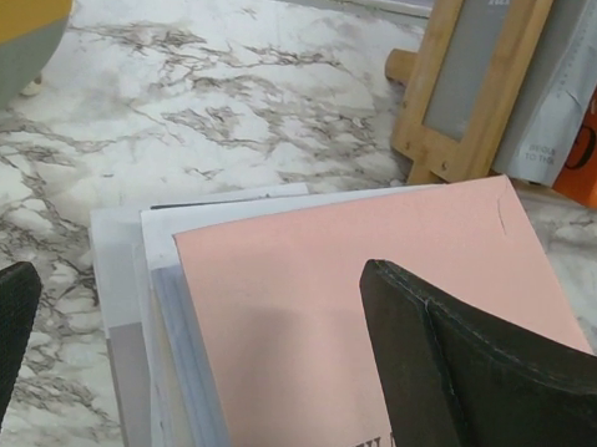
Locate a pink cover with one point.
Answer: 315,304
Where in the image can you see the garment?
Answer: I'd need a view that shows the garment, and this one doesn't.
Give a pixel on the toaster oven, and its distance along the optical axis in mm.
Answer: There isn't a toaster oven in this view.
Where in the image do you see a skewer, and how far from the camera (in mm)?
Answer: I can't spot any skewer.
